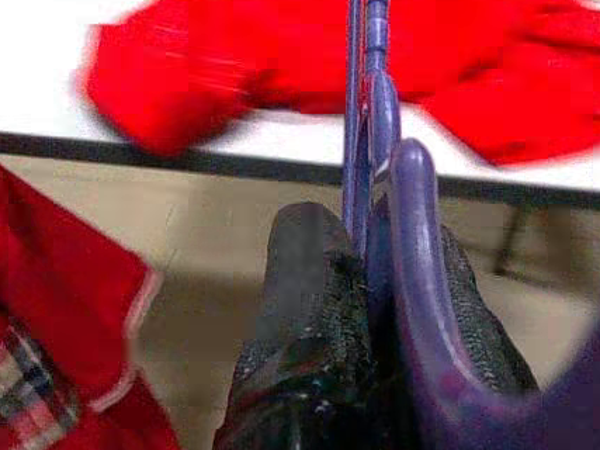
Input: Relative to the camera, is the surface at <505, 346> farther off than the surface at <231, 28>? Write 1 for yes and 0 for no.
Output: 0
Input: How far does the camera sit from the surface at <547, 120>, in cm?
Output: Roughly 31.5 centimeters.
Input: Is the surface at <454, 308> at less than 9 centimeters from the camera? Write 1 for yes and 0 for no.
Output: 1
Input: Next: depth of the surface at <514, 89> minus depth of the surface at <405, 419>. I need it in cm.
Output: 27.2 centimeters more distance.
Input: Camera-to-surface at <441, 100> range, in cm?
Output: It's 32.7 centimeters away.
